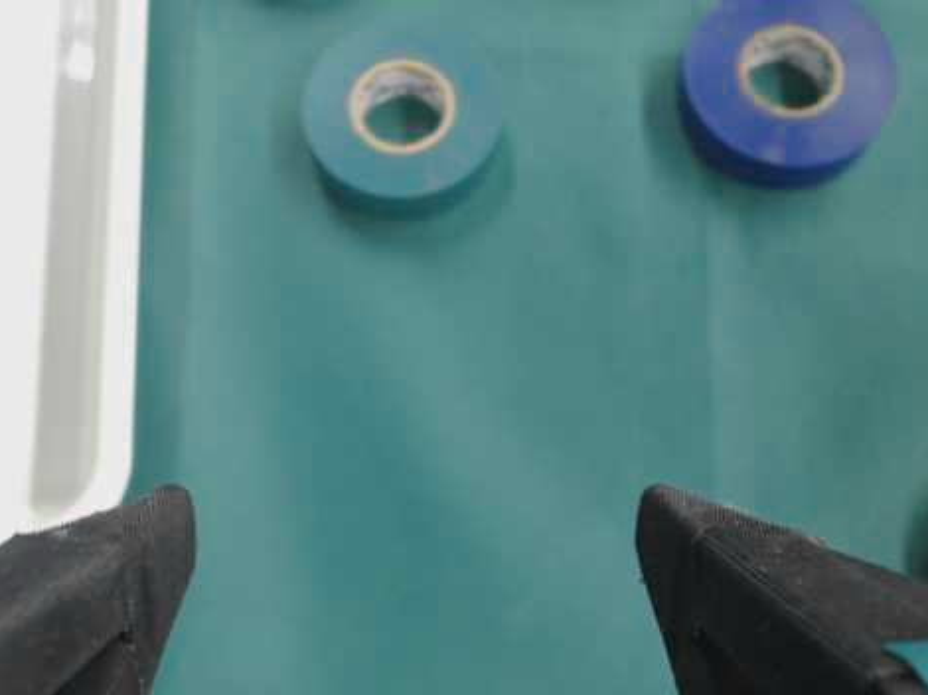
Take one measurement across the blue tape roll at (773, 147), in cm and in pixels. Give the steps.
True size ~ 7.6 cm
Opposite edges: (682, 93), (895, 93)
Size in the image = 895 - 682 = 213 px
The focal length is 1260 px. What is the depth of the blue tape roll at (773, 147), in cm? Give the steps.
Depth = focal length * true size / size in the image = 1260 * 7.6 / 213 = 45.0 cm
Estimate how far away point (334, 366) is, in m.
0.44
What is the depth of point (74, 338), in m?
0.44
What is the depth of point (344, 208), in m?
0.46
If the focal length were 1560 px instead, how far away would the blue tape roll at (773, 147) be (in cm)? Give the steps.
Depth = focal length * true size / size in the image = 1560 * 7.6 / 213 = 55.7 cm
